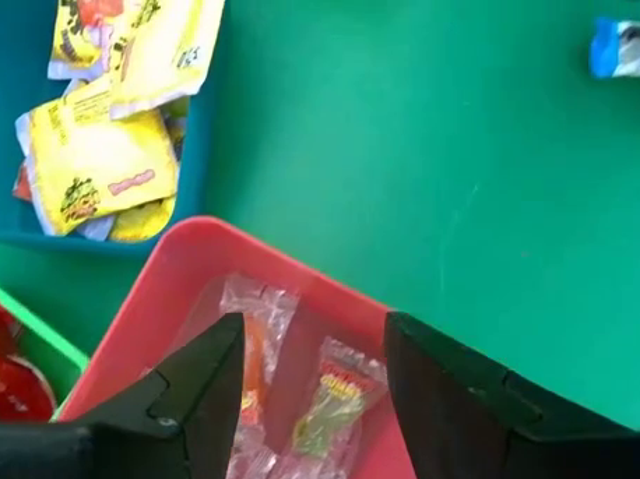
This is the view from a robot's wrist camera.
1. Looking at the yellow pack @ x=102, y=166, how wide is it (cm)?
7.8cm
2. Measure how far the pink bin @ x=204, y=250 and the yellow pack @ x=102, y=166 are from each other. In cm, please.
7.7cm
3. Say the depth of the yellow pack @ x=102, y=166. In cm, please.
23.1cm
